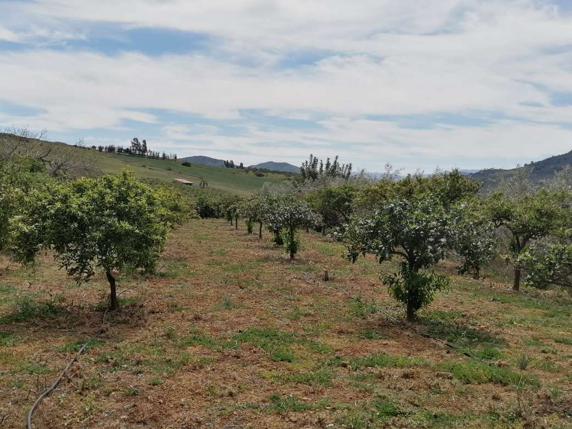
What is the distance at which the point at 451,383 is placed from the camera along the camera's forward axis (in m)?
10.0

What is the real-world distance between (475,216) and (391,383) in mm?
12627

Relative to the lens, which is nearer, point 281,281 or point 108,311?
point 108,311

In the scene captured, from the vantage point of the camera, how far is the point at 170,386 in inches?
353

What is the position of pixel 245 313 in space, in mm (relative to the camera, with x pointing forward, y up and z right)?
(15156, -3585, -1504)

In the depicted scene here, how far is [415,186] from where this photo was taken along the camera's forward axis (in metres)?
37.7

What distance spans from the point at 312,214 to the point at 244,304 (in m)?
15.7

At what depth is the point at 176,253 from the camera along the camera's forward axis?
2991 centimetres

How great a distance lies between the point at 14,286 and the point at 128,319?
685cm

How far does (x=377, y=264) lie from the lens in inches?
1114

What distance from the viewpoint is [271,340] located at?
1237 cm

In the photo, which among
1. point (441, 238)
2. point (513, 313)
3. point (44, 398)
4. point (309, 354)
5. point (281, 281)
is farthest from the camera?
point (281, 281)

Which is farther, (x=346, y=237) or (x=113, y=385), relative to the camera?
(x=346, y=237)

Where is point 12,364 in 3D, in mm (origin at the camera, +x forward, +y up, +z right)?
(9398, -3614, -6583)

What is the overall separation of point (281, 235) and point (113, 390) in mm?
24941

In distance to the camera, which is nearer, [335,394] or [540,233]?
[335,394]

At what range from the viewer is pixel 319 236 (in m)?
53.1

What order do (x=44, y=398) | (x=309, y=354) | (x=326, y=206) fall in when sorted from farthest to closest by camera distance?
1. (x=326, y=206)
2. (x=309, y=354)
3. (x=44, y=398)

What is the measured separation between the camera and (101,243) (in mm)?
12975

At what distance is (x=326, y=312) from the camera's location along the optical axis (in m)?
15.9

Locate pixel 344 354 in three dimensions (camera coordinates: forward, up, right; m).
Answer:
(11.62, -3.81, 1.55)

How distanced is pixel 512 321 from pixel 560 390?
6.54m

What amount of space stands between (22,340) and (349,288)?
14.0m
